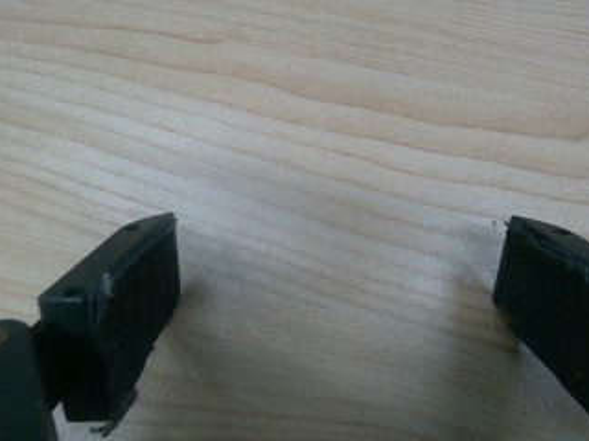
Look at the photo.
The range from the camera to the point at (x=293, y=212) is 12.6 centimeters.
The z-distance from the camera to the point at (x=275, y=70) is 15.0 centimeters.
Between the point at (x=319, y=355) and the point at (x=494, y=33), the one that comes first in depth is the point at (x=319, y=355).
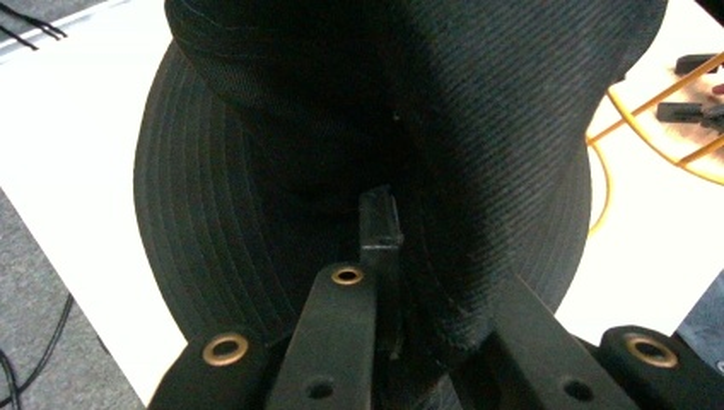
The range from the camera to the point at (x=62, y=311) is 89.4 centimeters.
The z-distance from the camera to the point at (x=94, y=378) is 86.5 centimeters.
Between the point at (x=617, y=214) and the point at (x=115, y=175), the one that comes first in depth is the point at (x=115, y=175).
